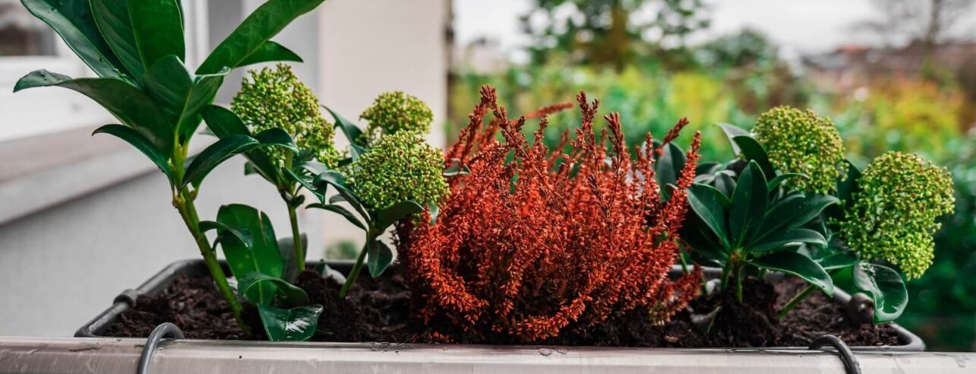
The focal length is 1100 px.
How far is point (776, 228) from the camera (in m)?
0.78
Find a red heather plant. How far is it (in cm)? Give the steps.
Location: (548, 232)
Edges: (405, 256), (683, 212)
Apparent size = √((683 − 405)² + (256 − 212)²) = 281 px
Physical size ≈ 19.1 cm
Distance = focal length × physical size ÷ apparent size = 1100 × 19.1 ÷ 281 = 74.8 cm
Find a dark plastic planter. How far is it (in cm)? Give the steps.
Location: (343, 266)
Edges: (86, 324), (923, 342)
Apparent size = √((923 − 86)² + (342 − 324)²) = 837 px
Physical size ≈ 66.2 cm
Distance = focal length × physical size ÷ apparent size = 1100 × 66.2 ÷ 837 = 87.0 cm
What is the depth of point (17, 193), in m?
0.98
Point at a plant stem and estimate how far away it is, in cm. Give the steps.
Location: (208, 254)
Edges: (181, 191), (247, 334)
Apparent size = √((247 − 181)² + (334 − 191)²) = 157 px
Physical size ≈ 10.8 cm
Distance = focal length × physical size ÷ apparent size = 1100 × 10.8 ÷ 157 = 75.7 cm
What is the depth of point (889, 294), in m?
0.77
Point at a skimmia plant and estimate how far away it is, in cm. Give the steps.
Location: (817, 212)
Edges: (690, 188), (936, 229)
Apparent size = √((936 − 690)² + (229 − 188)²) = 249 px
Physical size ≈ 17.7 cm
Distance = focal length × physical size ÷ apparent size = 1100 × 17.7 ÷ 249 = 78.2 cm
